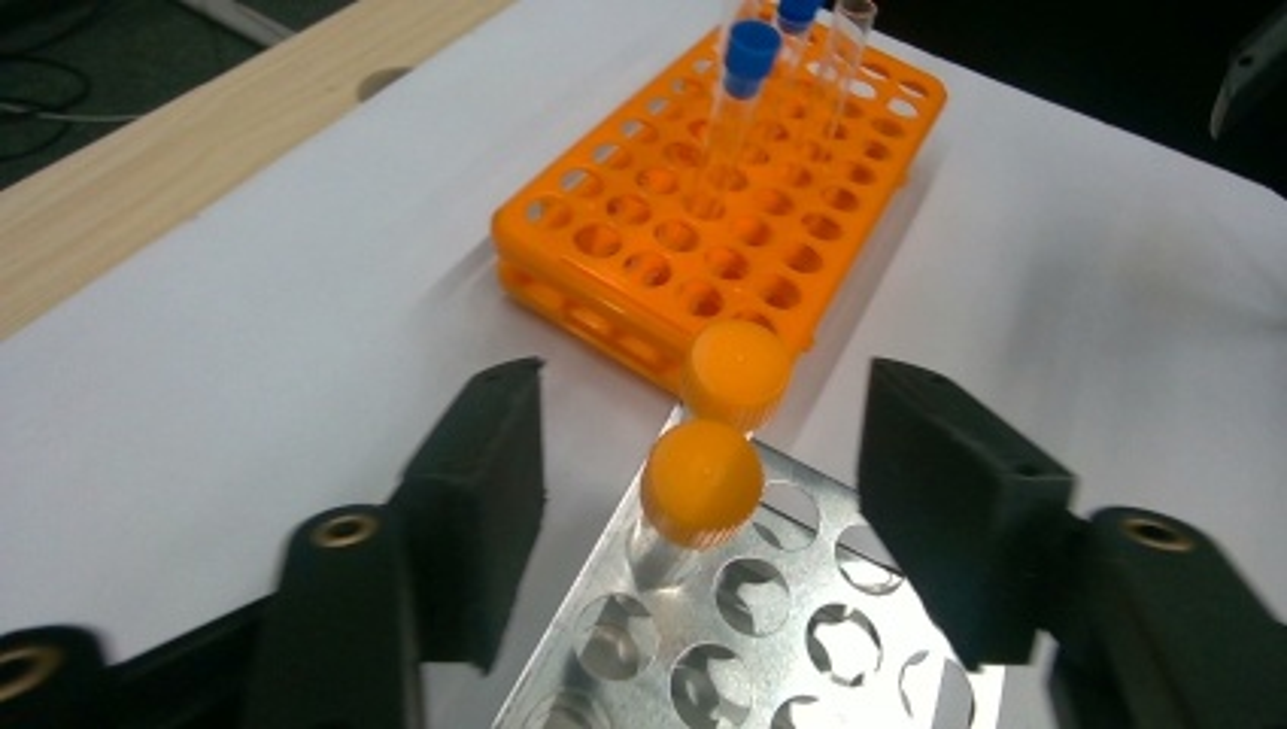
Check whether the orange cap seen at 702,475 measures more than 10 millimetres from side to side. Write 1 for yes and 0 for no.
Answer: 1
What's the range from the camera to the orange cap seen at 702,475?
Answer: Roughly 11.3 centimetres from the viewpoint.
